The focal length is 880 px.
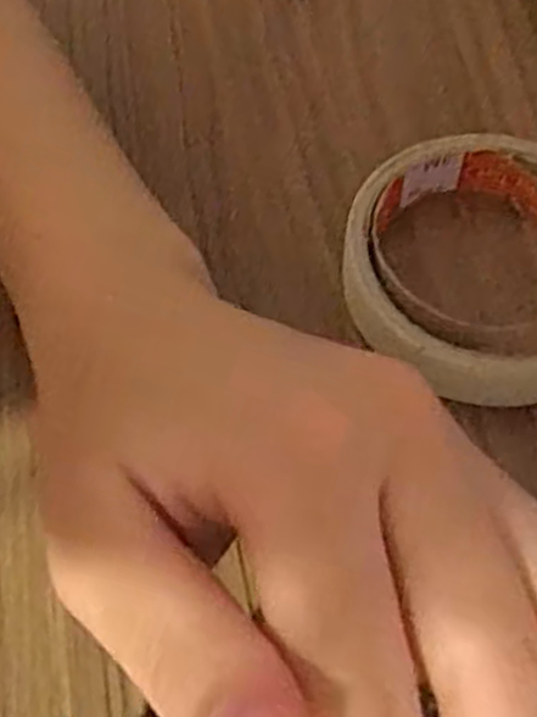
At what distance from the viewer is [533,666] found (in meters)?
0.123

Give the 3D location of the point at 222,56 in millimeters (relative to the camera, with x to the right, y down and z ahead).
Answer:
(-18, -117, 340)

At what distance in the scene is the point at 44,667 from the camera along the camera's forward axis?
8.78 inches

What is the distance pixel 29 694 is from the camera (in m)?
0.220

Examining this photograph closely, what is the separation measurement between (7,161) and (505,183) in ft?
0.525

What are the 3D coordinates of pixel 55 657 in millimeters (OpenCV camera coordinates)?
(-54, 76, 224)

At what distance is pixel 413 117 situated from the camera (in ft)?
1.071

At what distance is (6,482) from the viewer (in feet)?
0.813

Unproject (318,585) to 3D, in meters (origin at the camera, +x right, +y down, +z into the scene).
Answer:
(0.007, 0.031, 0.120)

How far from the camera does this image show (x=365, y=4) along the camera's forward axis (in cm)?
35.3

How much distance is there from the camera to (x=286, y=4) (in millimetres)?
350

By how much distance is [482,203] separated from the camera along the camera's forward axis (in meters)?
0.291

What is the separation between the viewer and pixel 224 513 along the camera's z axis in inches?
5.33
